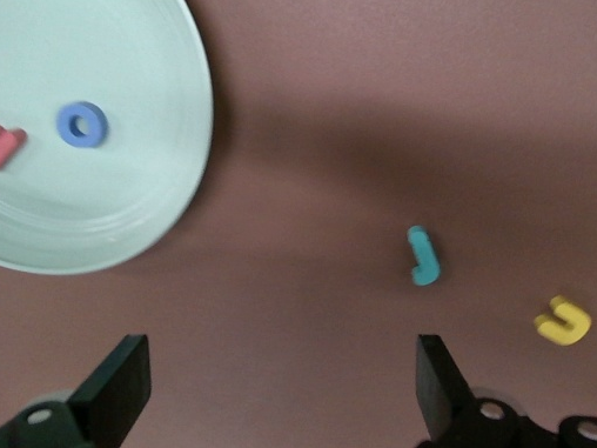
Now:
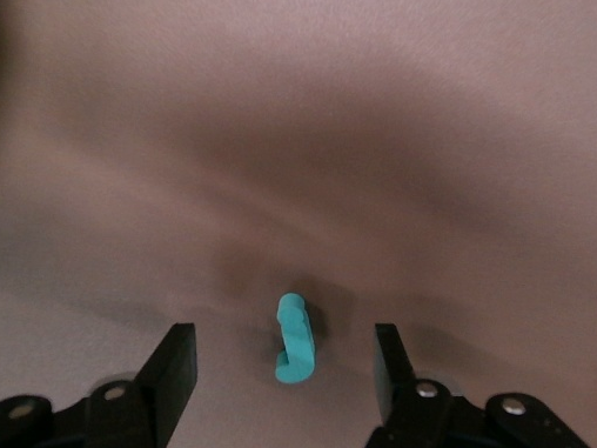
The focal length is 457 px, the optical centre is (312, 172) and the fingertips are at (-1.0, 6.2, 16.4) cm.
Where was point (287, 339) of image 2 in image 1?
[417, 255]
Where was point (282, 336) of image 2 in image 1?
[413, 253]
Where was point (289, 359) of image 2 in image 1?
[421, 269]
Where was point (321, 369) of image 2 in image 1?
[444, 273]
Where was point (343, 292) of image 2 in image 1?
[451, 224]
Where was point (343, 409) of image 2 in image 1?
[466, 302]
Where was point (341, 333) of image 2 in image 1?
[455, 250]
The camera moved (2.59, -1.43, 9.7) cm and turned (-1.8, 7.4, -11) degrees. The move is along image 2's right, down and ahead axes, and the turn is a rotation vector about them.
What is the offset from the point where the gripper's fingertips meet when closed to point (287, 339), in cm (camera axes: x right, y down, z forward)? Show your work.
Match in image 1: (417, 255)
Lens distortion: small
With the camera's turn undone = (417, 255) rotated by (1.8, -7.4, 11) degrees = (340, 251)
Shift in y = 251 - 339 = -88 px
Pixels from centre = 251 - 172 = 79 px
Depth = (focal length * move down - pixels from centre * move ahead) / shift = (457 * (-1.43) - 79 * 9.7) / (-88) = (-653.51 - 766.3) / (-88) = -1419.81 / (-88) = 16.1 cm
Right of the camera = (x - centre x) * depth / focal length = (287 - 312) * 16.1 / 457 = -0.9 cm
Down from the camera = (y - centre y) * depth / focal length = (339 - 172) * 16.1 / 457 = 5.9 cm
Offset = (right, down, depth) - fingertips = (-0.9, 5.9, 16.1) - (-1.0, 6.2, 16.4) = (0.1, -0.3, -0.3) cm
Between the fingers? yes
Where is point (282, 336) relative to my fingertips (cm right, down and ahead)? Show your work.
Match in image 1: (413, 253)
Lens distortion: small
With the camera's turn undone = (413, 253) rotated by (1.8, -7.4, 11) degrees = (337, 249)
Shift in y = 249 - 336 = -87 px
Pixels from centre = 249 - 172 = 77 px
Depth = (focal length * move down - pixels from centre * move ahead) / shift = (457 * (-1.43) - 77 * 9.7) / (-87) = (-653.51 - 746.9) / (-87) = -1400.41 / (-87) = 16.1 cm
Right of the camera = (x - centre x) * depth / focal length = (282 - 312) * 16.1 / 457 = -1.1 cm
Down from the camera = (y - centre y) * depth / focal length = (336 - 172) * 16.1 / 457 = 5.8 cm
Offset = (right, down, depth) - fingertips = (-1.1, 5.8, 16.1) - (-1.0, 6.2, 16.4) = (-0.1, -0.4, -0.3) cm
Between the fingers? yes
